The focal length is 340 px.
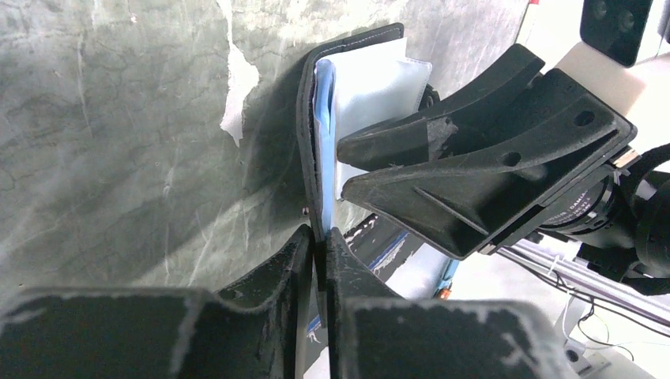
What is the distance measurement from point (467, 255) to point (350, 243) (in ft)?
0.350

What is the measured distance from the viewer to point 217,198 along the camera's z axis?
0.484 ft

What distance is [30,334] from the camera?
1.26 inches

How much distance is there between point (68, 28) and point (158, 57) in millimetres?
24

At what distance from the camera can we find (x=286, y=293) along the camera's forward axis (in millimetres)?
78

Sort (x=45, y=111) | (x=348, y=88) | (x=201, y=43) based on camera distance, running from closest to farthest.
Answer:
1. (x=45, y=111)
2. (x=201, y=43)
3. (x=348, y=88)

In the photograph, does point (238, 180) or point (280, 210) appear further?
point (280, 210)

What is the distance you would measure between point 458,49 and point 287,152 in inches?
8.88

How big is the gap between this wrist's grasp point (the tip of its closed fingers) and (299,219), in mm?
59

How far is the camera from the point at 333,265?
9.9cm

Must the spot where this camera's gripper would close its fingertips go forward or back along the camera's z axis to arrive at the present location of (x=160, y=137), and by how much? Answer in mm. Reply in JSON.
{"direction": "back", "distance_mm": 33}

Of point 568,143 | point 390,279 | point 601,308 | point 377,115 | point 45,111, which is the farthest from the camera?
point 601,308

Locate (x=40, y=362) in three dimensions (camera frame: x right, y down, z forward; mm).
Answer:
(-26, 15, 30)

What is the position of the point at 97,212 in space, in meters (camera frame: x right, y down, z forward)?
(-0.076, 0.007, 0.109)

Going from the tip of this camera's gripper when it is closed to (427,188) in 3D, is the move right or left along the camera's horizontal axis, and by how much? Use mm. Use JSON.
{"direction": "right", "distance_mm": 54}

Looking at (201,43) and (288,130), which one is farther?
(288,130)

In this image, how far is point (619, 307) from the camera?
0.696 m

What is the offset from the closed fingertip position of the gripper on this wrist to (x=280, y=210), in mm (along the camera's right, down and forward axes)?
(-23, -7, 38)

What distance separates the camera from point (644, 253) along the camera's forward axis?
0.195m

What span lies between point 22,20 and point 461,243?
0.646 ft

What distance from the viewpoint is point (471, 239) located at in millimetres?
190

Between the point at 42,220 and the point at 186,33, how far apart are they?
0.233ft

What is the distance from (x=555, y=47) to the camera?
588mm

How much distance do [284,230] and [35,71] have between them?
0.437ft

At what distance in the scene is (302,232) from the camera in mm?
132

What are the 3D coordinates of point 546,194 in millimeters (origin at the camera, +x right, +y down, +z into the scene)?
(102, 1, 163)

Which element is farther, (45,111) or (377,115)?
(377,115)
